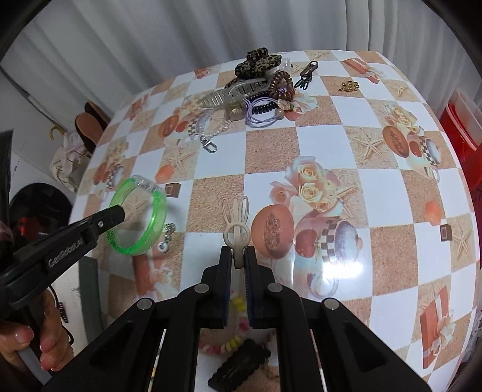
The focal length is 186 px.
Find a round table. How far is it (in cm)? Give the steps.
Position in the image: (271, 142)
Edges: (245, 152), (299, 148)
Apparent span = sqrt((299 - 245)^2 + (152 - 148)^2) = 54 px
Physical span ≈ 6.3 cm
Depth = focal length * physical span / apparent span = 186 * 6.3 / 54 = 21.7 cm
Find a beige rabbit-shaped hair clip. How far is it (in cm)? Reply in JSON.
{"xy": [237, 220], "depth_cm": 14.1}
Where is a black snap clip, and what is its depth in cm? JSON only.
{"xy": [241, 362], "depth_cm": 12.7}
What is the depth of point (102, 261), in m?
0.222
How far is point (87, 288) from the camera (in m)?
0.186
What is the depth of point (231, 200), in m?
0.198
